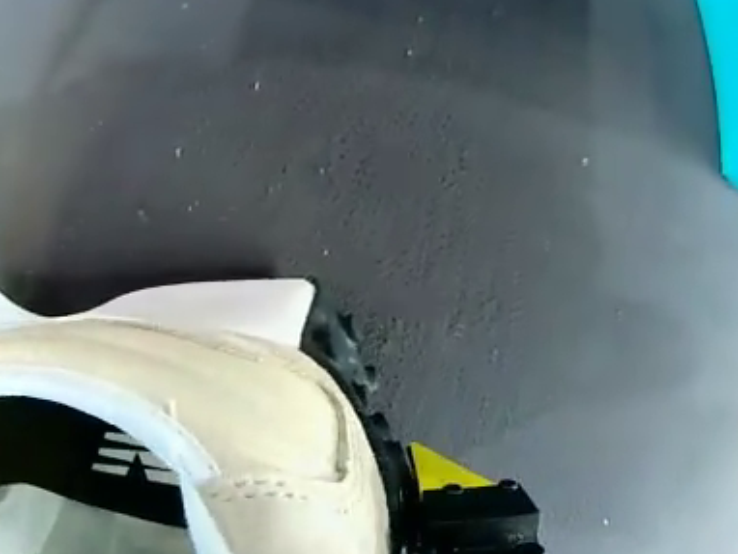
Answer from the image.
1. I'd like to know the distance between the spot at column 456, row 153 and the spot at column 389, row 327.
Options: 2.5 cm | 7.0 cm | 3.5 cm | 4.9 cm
7.0 cm
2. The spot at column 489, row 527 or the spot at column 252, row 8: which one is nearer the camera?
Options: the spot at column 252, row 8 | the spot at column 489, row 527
the spot at column 489, row 527
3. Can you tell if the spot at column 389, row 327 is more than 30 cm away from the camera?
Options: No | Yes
No
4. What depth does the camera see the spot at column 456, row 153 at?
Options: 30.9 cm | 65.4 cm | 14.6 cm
14.6 cm
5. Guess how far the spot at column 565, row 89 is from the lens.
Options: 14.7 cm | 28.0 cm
14.7 cm
